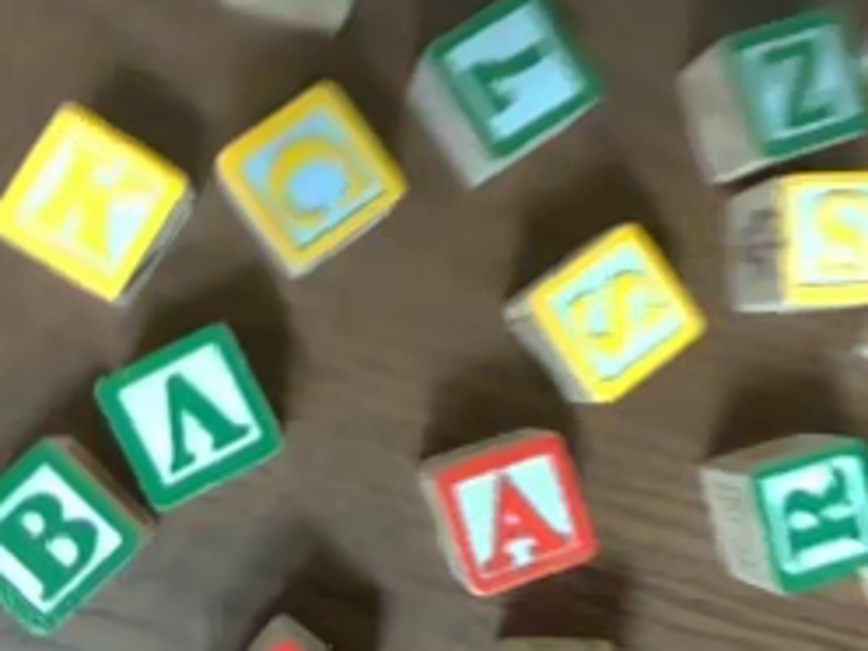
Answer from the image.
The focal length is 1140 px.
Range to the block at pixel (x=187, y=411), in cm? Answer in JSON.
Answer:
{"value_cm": 23.8}
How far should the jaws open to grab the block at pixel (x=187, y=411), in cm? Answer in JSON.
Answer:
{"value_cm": 3.1}
